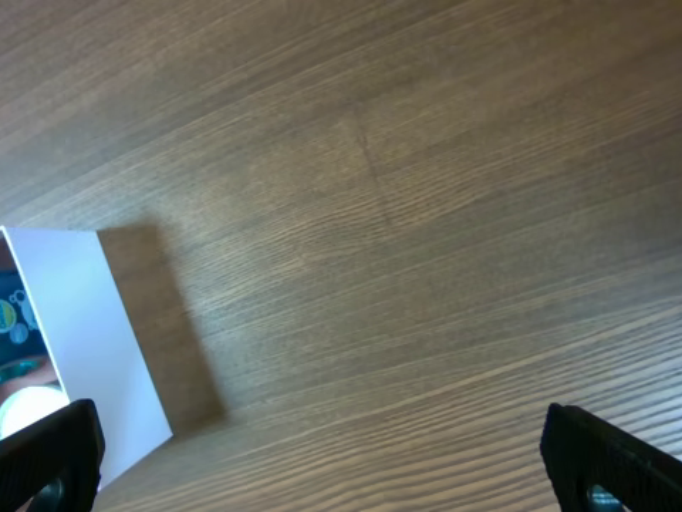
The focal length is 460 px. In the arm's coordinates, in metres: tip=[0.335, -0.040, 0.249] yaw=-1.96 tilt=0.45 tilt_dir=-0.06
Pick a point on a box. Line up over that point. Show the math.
Box: pixel (97, 367)
Spot straight below the gripper: (388, 300)
Gap right in the picture ≈ -0.210 m
Gap up in the picture ≈ -0.048 m
Picture right, in the arm's axes = (cos(yaw), sin(yaw)) = (cos(-1.96), sin(-1.96)) = (-0.379, -0.925)
Picture up, in the arm's axes = (-sin(yaw), cos(yaw)) = (0.925, -0.379)
Move = gap right × picture right + gap up × picture up = -0.210 × (-0.379, -0.925) + (-0.048) × (0.925, -0.379) = (0.035, 0.212) m
Target = tip + move = (0.335, -0.040) + (0.035, 0.212) = (0.370, 0.172) m
Length of the move = √(0.035² + 0.212²) = 0.215 m
Already lined up (within 0.02 m)? 0.215 ≥ 0.02, so no
